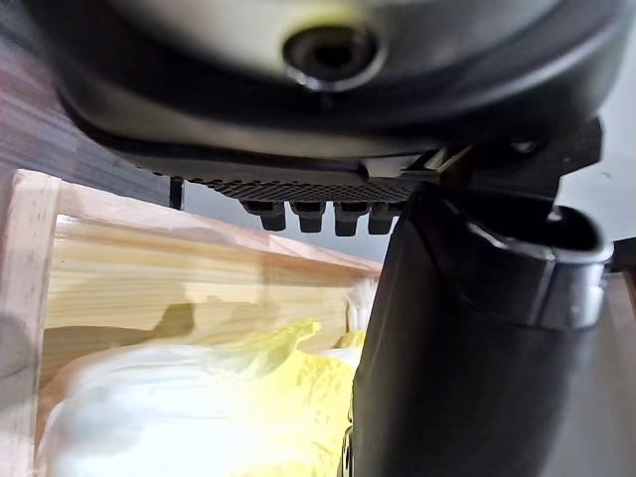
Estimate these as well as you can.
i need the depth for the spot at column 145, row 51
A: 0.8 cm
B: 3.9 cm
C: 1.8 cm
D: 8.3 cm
B
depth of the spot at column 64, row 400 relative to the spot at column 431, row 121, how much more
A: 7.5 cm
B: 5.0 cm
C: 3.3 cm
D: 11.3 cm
A
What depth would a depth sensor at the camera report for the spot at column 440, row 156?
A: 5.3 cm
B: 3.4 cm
A
